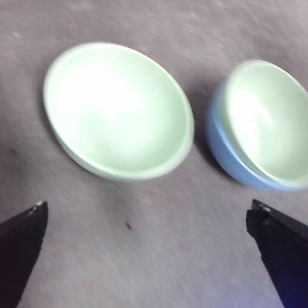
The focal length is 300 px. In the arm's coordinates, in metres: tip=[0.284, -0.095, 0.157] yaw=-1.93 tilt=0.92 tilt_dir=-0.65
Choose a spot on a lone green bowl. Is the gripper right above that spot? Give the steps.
Lone green bowl: pixel (117, 110)
Spot straight below the gripper: (87, 263)
Error right in the picture ≈ 0.015 m
Error up in the picture ≈ 0.159 m
Picture right, in the arm's axes = (cos(yaw), sin(yaw)) = (cos(-1.93), sin(-1.93)) = (-0.352, -0.936)
Picture up, in the arm's axes = (-sin(yaw), cos(yaw)) = (0.936, -0.352)
Move = error right × picture right + error up × picture up = 0.015 × (-0.352, -0.936) + 0.159 × (0.936, -0.352) = (0.144, -0.070) m
Goal = tip + move = (0.284, -0.095) + (0.144, -0.070) = (0.428, -0.165) m
Distance to move = √(0.144² + (-0.070)²) = 0.160 m
Lined up (within 0.02 m)? 0.160 ≥ 0.02, so no
